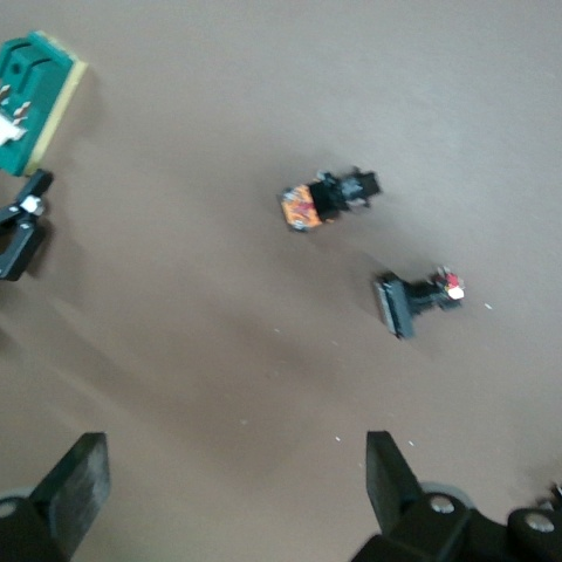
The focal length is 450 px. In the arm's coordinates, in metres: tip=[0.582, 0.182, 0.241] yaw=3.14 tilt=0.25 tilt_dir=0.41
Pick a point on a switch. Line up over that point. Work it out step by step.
Switch: pixel (28, 94)
Going straight down, the gripper lands at: (314, 289)
Gap right in the image ≈ -0.233 m
Gap up in the image ≈ 0.169 m
Image right, in the arm's axes = (cos(yaw), sin(yaw)) = (cos(3.14), sin(3.14)) = (-1.000, 0.002)
Image up, in the arm's axes = (-sin(yaw), cos(yaw)) = (-0.002, -1.000)
Move = gap right * image right + gap up * image up = -0.233 * (-1.000, 0.002) + 0.169 * (-0.002, -1.000) = (0.233, -0.169) m
Goal = tip + move = (0.582, 0.182) + (0.233, -0.169) = (0.815, 0.013) m
Distance to move = sqrt(0.233^2 + (-0.169)^2) = 0.288 m
Lined up to begin with (within 0.02 m)? 0.288 >= 0.02, so no
